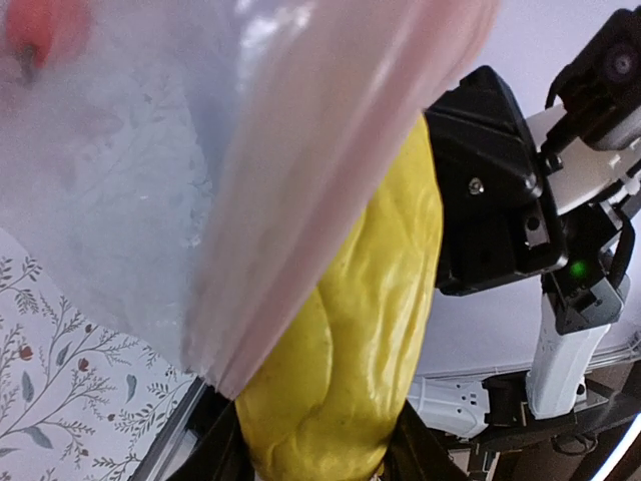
Q1. What distance separates point <62, 431> from the camera? Report lengths in centimeters. Reply in plain English.
A1. Relative to the camera, point <62, 431> sits at a depth of 18.8cm.

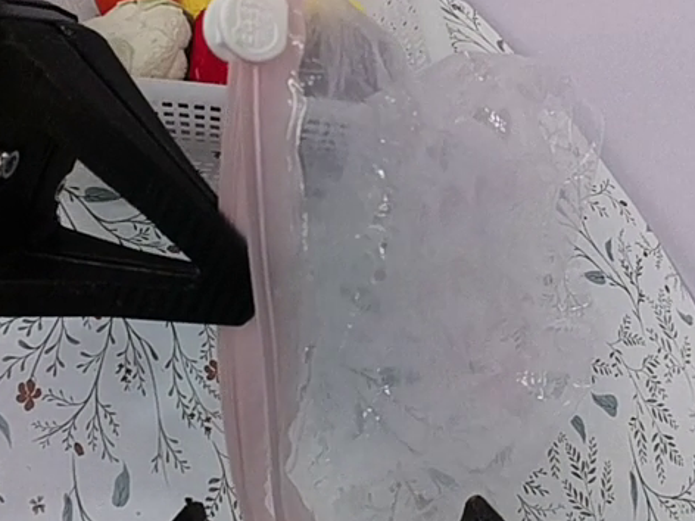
Q2. What distance separates point <89, 468> from the camera? Report lengths in centimeters. Reply in plain English.
A2. Relative to the camera, point <89, 468> sits at a depth of 25.3cm.

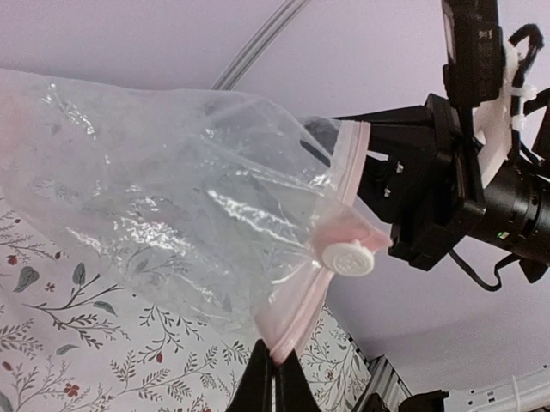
Q3. What distance separates point <94, 185> from the camera? Report lengths in centimeters. Reply in plain English.
A3. Relative to the camera, point <94, 185> sits at a depth of 32.2cm.

